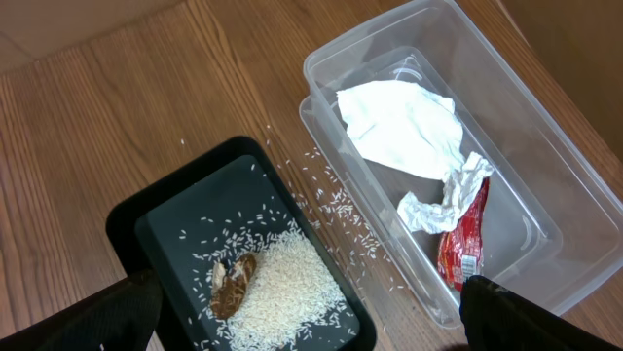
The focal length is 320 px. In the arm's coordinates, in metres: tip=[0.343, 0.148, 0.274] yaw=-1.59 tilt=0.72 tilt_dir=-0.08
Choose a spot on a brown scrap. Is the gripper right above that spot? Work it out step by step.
Brown scrap: at (232, 286)
Spot straight below the gripper: (297, 268)
Offset right in the picture ≈ -0.071 m
Offset up in the picture ≈ -0.019 m
Picture right, in the arm's axes = (cos(yaw), sin(yaw)) = (cos(-1.59), sin(-1.59)) = (-0.019, -1.000)
Picture up, in the arm's axes = (-sin(yaw), cos(yaw)) = (1.000, -0.019)
Move = offset right × picture right + offset up × picture up = -0.071 × (-0.019, -1.000) + (-0.019) × (1.000, -0.019) = (-0.018, 0.071) m
Target = tip + move = (0.343, 0.148) + (-0.018, 0.071) = (0.325, 0.219) m
Distance to move = √((-0.018)² + 0.071²) = 0.073 m
Lined up (within 0.02 m)? 0.073 ≥ 0.02, so no
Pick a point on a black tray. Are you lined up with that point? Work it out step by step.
Black tray: at (175, 219)
Spot straight below the gripper: (297, 268)
Offset right in the picture ≈ -0.147 m
Offset up in the picture ≈ 0.053 m
Picture right, in the arm's axes = (cos(yaw), sin(yaw)) = (cos(-1.59), sin(-1.59)) = (-0.019, -1.000)
Picture up, in the arm's axes = (-sin(yaw), cos(yaw)) = (1.000, -0.019)
Move = offset right × picture right + offset up × picture up = -0.147 × (-0.019, -1.000) + 0.053 × (1.000, -0.019) = (0.056, 0.146) m
Target = tip + move = (0.343, 0.148) + (0.056, 0.146) = (0.399, 0.294) m
Distance to move = √(0.056² + 0.146²) = 0.156 m
Lined up (within 0.02 m)? 0.156 ≥ 0.02, so no
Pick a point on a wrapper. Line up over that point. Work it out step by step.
Wrapper: at (465, 239)
Spot straight below the gripper: (297, 268)
Offset right in the picture ≈ 0.190 m
Offset up in the picture ≈ 0.035 m
Picture right, in the arm's axes = (cos(yaw), sin(yaw)) = (cos(-1.59), sin(-1.59)) = (-0.019, -1.000)
Picture up, in the arm's axes = (-sin(yaw), cos(yaw)) = (1.000, -0.019)
Move = offset right × picture right + offset up × picture up = 0.190 × (-0.019, -1.000) + 0.035 × (1.000, -0.019) = (0.031, -0.191) m
Target = tip + move = (0.343, 0.148) + (0.031, -0.191) = (0.374, -0.043) m
Distance to move = √(0.031² + (-0.191)²) = 0.193 m
Already lined up (within 0.02 m)? 0.193 ≥ 0.02, so no
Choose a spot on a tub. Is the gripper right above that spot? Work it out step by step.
Tub: at (545, 167)
Spot straight below the gripper: (297, 268)
Offset right in the picture ≈ 0.277 m
Offset up in the picture ≈ 0.114 m
Picture right, in the arm's axes = (cos(yaw), sin(yaw)) = (cos(-1.59), sin(-1.59)) = (-0.019, -1.000)
Picture up, in the arm's axes = (-sin(yaw), cos(yaw)) = (1.000, -0.019)
Move = offset right × picture right + offset up × picture up = 0.277 × (-0.019, -1.000) + 0.114 × (1.000, -0.019) = (0.109, -0.279) m
Target = tip + move = (0.343, 0.148) + (0.109, -0.279) = (0.452, -0.131) m
Distance to move = √(0.109² + (-0.279)²) = 0.300 m
Lined up (within 0.02 m)? 0.300 ≥ 0.02, so no
